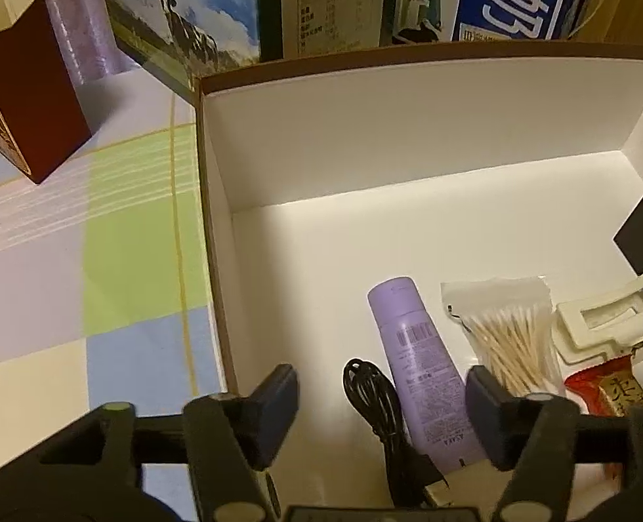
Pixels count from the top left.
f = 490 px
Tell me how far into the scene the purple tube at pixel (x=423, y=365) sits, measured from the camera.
Around 25.8 centimeters.
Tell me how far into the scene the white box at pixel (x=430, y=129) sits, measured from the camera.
Around 31.0 centimeters.
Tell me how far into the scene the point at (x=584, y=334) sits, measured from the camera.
Around 25.4 centimeters.
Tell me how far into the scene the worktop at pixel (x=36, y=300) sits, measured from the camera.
Around 30.6 centimeters.
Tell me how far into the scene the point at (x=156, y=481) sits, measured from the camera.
Around 24.4 centimeters.
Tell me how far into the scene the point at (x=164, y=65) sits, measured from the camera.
Around 40.3 centimeters.
